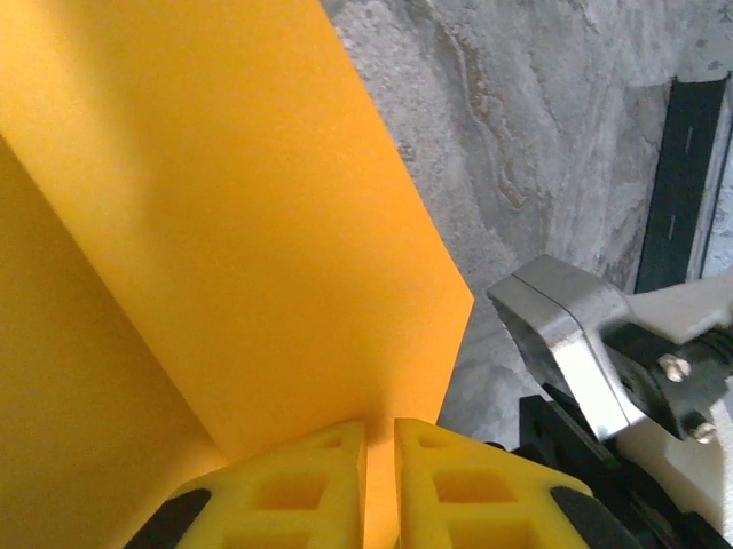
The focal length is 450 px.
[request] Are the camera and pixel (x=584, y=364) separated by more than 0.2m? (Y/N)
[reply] N.
